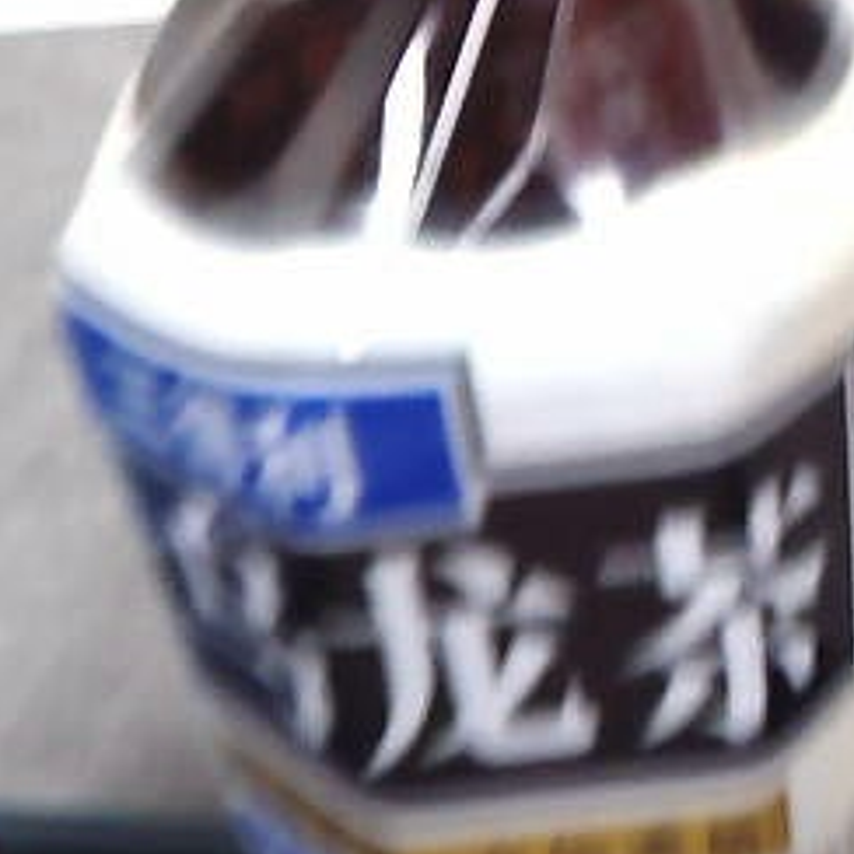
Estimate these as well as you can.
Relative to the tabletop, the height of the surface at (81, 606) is 0.0 in.
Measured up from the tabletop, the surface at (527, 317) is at 6.5 in.
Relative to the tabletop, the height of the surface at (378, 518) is 6.0 in.
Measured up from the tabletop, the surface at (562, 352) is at 6.4 in.
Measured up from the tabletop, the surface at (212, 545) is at 5.9 in.
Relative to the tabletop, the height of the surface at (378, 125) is 6.8 in.
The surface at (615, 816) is 4.8 in above the tabletop.
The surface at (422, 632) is 5.6 in above the tabletop.
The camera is 8.4 in above the tabletop.
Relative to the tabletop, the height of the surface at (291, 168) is 6.8 in.
